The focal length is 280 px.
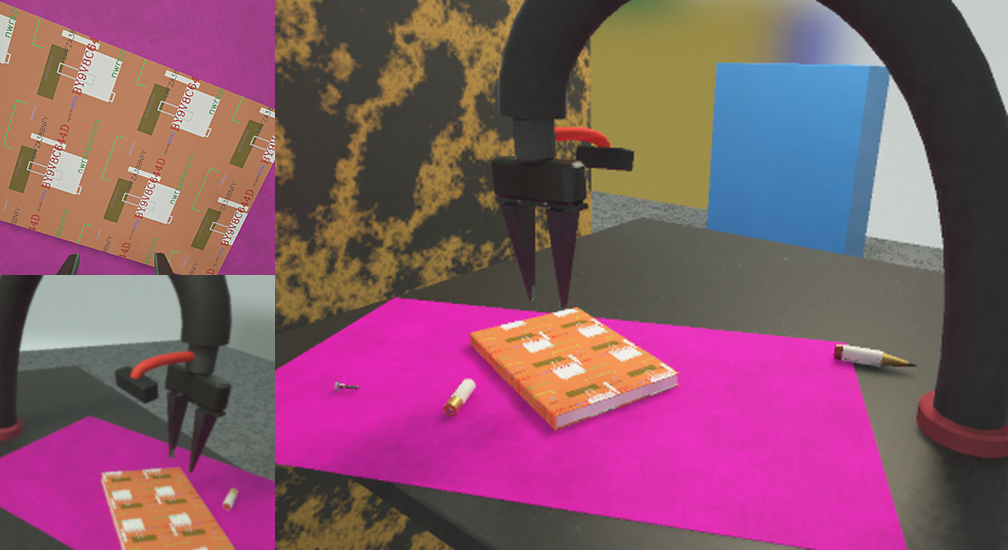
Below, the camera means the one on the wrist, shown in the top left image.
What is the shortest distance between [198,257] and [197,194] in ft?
0.184

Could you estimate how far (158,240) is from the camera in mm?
226

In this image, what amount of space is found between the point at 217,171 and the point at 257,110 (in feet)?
0.175

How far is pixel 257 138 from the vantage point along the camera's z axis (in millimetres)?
212

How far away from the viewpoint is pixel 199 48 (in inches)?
8.28

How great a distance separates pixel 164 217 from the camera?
222 millimetres

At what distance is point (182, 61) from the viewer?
0.694 feet

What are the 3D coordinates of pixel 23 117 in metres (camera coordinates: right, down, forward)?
(-0.081, -0.014, 0.198)

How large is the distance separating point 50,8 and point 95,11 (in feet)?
0.104

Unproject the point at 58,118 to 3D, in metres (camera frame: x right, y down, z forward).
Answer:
(-0.056, -0.013, 0.200)

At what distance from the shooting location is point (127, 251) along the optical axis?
0.745ft

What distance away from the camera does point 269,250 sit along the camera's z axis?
0.253m

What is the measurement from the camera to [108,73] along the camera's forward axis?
0.640ft

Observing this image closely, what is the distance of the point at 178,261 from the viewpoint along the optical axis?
23.2cm

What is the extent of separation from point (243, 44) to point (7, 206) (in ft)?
0.707

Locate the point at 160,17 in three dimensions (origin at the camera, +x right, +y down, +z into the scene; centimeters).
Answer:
(1.7, -8.7, 20.4)
